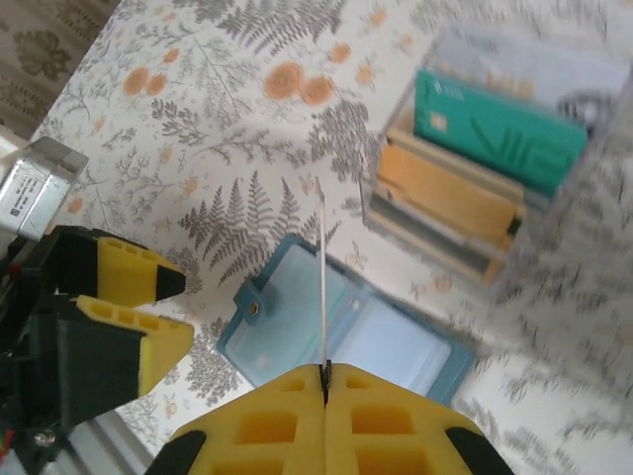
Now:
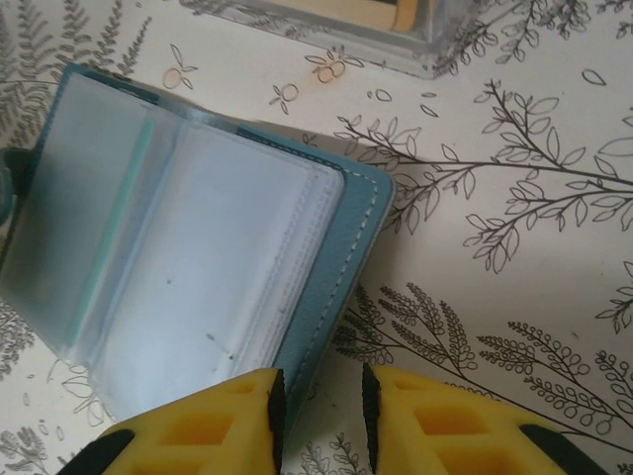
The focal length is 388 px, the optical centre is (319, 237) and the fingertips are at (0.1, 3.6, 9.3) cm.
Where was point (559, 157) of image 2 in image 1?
[547, 356]
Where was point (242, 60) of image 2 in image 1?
[395, 264]
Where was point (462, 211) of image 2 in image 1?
[501, 371]
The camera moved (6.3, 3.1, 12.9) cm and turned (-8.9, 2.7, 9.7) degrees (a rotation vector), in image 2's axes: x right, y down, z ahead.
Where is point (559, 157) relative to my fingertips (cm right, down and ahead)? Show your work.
Same point in image 1: (547, 356)
Lens distortion: small
Without the rotation = (547, 356) rotated by (8.9, -2.7, -9.7) degrees = (528, 255)
Parallax in y = 255 − 157 = 98 px
Pixels from centre = 255 − 237 = 18 px
Depth = (focal length × move down − pixels from centre × move ahead) ÷ parallax = (388 × 3.1 − 18 × 12.9) ÷ 98 = (1202.8 − 232.2) ÷ 98 = 970.6 ÷ 98 = 9.9 cm
Right of the camera = (x − centre x) × depth ÷ focal length = (559 − 319) × 9.9 ÷ 388 = 6.1 cm
Down from the camera = (y − centre y) × depth ÷ focal length = (157 − 237) × 9.9 ÷ 388 = -2.0 cm
Offset = (right, down, depth) − fingertips = (6.1, -2.0, 9.9) − (0.1, 3.6, 9.3) = (6.0, -5.6, 0.6) cm
Between the fingers? no
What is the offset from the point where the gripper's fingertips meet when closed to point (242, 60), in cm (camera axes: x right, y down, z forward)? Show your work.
Same point in image 1: (395, 264)
Lens distortion: small
Without the rotation = (395, 264) rotated by (8.9, -2.7, -9.7) degrees = (375, 192)
Parallax in x = 375 − 242 = 133 px
Pixels from centre = 375 − 319 = 56 px
Depth = (focal length × move right − pixels from centre × move ahead) ÷ parallax = (388 × 6.3 − 56 × 12.9) ÷ 133 = (2444.4 − 722.4) ÷ 133 = 1722 ÷ 133 = 12.9 cm
Right of the camera = (x − centre x) × depth ÷ focal length = (242 − 319) × 12.9 ÷ 388 = -2.6 cm
Down from the camera = (y − centre y) × depth ÷ focal length = (60 − 237) × 12.9 ÷ 388 = -5.9 cm
Offset = (right, down, depth) − fingertips = (-2.6, -5.9, 12.9) − (0.1, 3.6, 9.3) = (-2.7, -9.5, 3.6) cm
Between the fingers? no
